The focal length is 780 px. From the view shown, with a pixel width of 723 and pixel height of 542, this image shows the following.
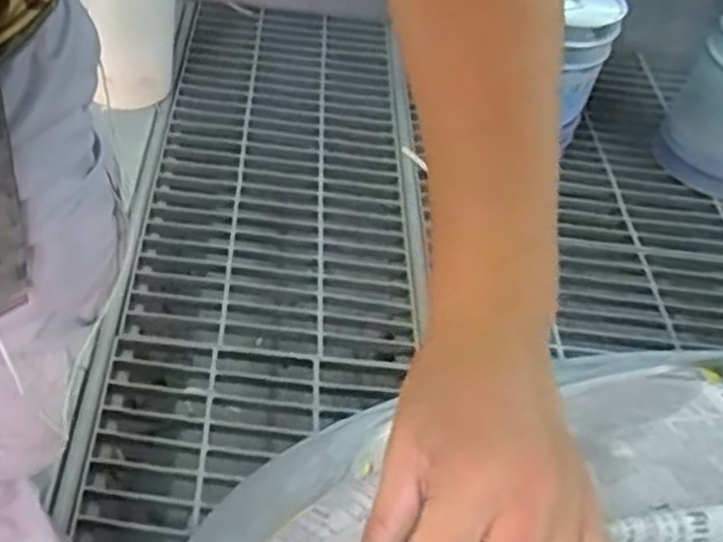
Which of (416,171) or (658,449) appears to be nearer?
(658,449)

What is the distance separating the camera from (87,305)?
701 mm

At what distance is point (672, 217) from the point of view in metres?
1.849

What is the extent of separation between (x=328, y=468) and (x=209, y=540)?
101 millimetres

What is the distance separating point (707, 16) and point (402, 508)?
1.881 m

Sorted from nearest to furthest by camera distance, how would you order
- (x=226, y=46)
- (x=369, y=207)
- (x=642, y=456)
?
(x=642, y=456), (x=369, y=207), (x=226, y=46)

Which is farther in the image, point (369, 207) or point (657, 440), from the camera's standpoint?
point (369, 207)

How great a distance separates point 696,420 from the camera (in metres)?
0.515

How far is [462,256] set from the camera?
1.201 ft

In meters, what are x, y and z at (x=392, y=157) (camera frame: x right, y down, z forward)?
(0.063, -0.255, 1.741)

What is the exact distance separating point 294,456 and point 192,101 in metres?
1.263

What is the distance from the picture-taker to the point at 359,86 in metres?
1.876

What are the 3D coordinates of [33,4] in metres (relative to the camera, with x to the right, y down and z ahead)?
(-0.219, -0.177, 0.480)

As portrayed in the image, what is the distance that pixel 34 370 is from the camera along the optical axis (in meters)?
0.685

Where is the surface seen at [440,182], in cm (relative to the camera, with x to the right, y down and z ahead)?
(3.6, -4.3, 37.7)

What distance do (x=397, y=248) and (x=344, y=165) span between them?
0.852 feet

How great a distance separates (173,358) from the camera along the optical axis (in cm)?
138.1

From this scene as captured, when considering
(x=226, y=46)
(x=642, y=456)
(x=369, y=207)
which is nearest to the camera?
(x=642, y=456)

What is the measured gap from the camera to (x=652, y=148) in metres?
1.872

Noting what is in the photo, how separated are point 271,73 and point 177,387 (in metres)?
0.848

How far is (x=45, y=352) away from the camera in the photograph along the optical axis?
2.258 ft

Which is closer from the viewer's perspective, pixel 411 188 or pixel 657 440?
pixel 657 440

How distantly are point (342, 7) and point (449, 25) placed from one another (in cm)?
167.9
